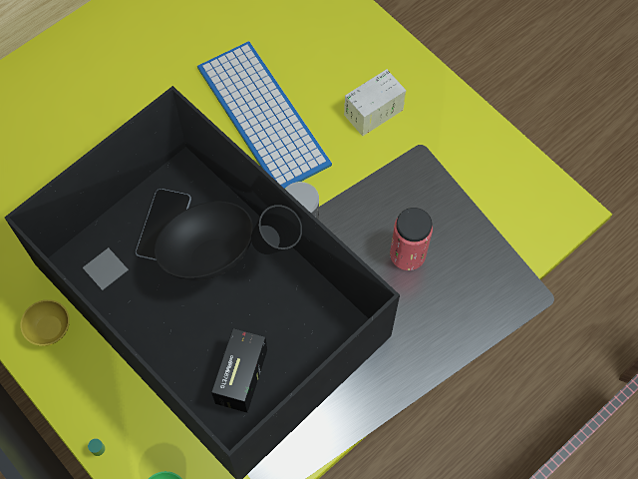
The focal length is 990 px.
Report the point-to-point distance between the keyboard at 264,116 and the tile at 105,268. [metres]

Just about 0.5 m.

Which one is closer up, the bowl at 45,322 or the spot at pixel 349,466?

The bowl at 45,322.

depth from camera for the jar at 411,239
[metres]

The camera is 1.8 m from the jar at 411,239.

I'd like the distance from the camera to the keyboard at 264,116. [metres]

The depth is 2.1 m.

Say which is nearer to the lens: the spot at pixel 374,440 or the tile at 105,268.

The tile at 105,268.

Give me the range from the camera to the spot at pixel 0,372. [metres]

It's roughly 2.7 m from the lens.

